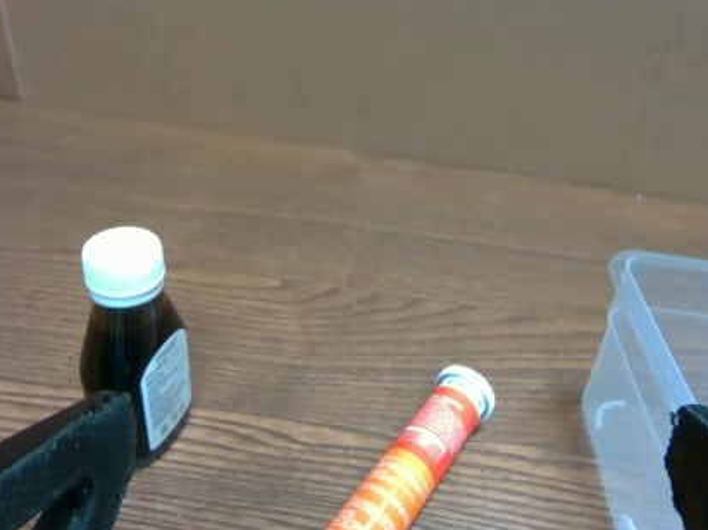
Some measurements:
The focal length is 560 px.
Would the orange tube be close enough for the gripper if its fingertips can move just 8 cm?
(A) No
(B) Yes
A

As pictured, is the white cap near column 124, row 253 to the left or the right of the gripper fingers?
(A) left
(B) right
A

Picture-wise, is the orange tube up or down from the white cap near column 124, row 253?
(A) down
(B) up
A

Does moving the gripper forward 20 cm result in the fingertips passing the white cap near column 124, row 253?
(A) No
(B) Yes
B

